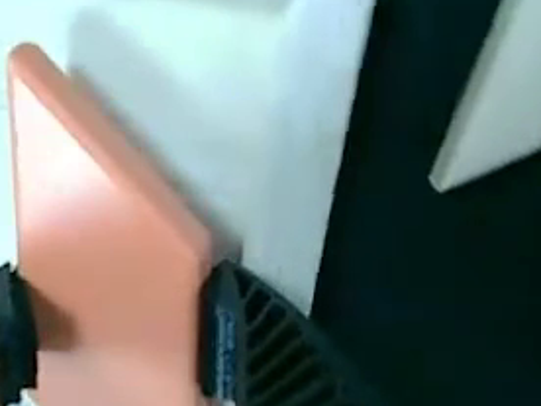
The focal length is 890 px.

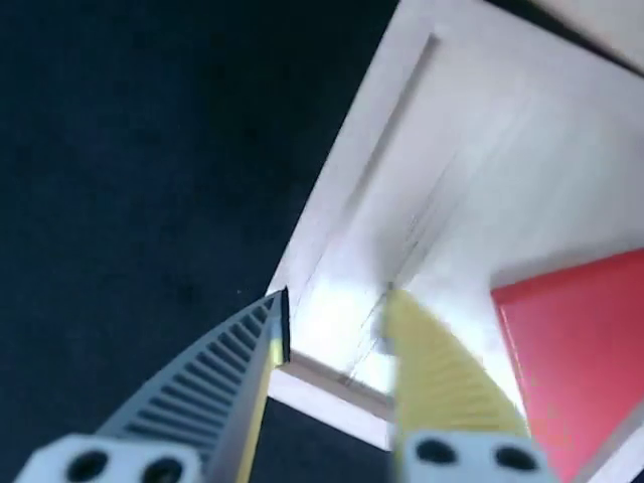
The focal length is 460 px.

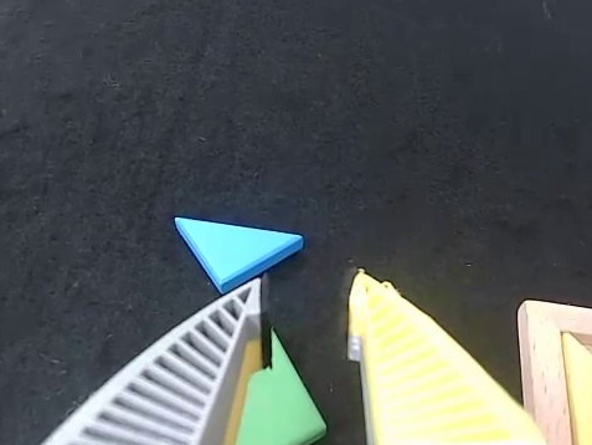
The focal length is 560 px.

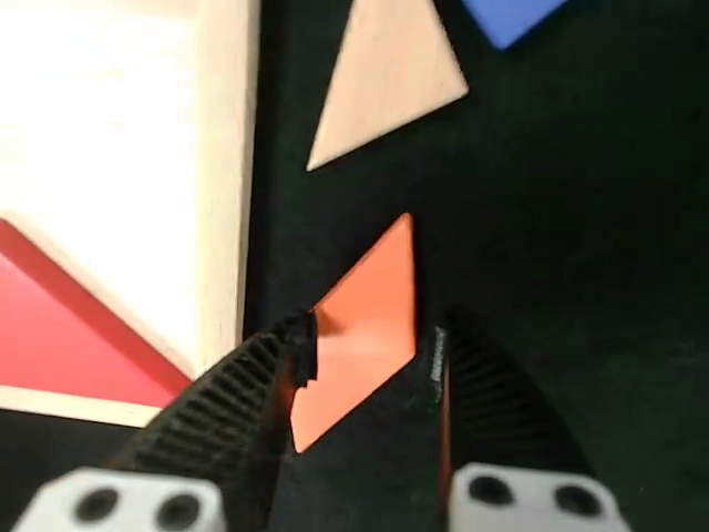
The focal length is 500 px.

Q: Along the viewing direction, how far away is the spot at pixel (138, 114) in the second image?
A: 5 inches
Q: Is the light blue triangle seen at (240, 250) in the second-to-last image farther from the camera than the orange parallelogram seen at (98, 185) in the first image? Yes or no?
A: yes
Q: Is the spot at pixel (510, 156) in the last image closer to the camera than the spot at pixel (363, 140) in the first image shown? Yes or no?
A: yes
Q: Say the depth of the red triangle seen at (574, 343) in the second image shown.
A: 5 inches
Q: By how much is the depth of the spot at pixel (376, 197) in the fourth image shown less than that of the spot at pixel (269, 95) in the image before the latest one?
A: 4 inches
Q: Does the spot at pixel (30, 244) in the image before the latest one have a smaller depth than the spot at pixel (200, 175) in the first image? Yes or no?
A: no
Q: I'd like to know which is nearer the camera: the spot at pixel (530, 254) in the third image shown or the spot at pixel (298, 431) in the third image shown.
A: the spot at pixel (298, 431) in the third image shown
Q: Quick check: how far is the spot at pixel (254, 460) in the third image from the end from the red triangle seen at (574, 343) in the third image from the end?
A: 4 inches
